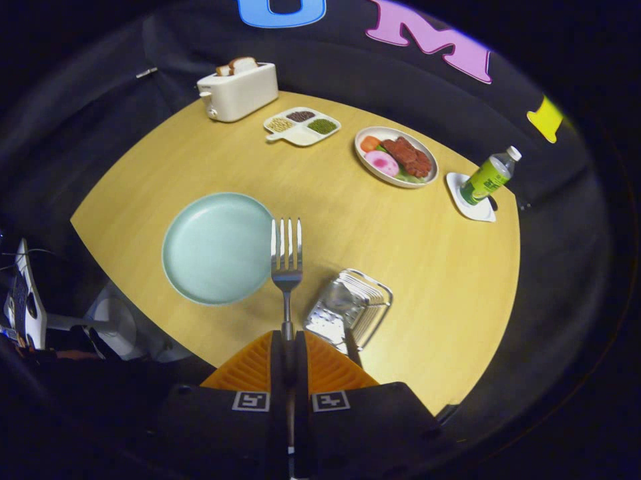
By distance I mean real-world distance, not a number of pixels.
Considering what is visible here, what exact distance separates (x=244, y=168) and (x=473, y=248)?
523mm

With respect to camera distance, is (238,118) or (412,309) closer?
(412,309)

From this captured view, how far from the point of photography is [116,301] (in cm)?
76.0

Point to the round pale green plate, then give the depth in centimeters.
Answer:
(216, 248), 34.3 centimeters

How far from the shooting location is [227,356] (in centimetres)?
27.9

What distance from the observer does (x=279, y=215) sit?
38.3 cm

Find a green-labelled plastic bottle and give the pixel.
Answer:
[487,177]

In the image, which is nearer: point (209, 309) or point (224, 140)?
point (209, 309)

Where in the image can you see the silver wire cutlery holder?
(349, 308)

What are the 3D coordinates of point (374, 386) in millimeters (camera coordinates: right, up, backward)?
(25, -66, -67)

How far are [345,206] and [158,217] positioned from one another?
384 mm

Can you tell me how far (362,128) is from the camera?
513 mm

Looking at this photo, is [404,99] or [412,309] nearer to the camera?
[412,309]

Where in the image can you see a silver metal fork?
[286, 257]

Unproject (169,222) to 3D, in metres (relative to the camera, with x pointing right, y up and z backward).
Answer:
(-0.298, 0.045, -0.362)

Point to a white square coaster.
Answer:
[479,212]

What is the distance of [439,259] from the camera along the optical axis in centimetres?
37.0

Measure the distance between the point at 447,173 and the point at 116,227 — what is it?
0.823m

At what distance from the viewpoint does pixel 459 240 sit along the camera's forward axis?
0.389 metres

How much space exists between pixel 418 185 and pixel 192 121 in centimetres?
68.0

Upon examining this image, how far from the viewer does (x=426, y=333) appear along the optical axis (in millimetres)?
313

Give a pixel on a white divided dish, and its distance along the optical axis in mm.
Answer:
[301, 125], 479 mm

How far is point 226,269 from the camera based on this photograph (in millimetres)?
329
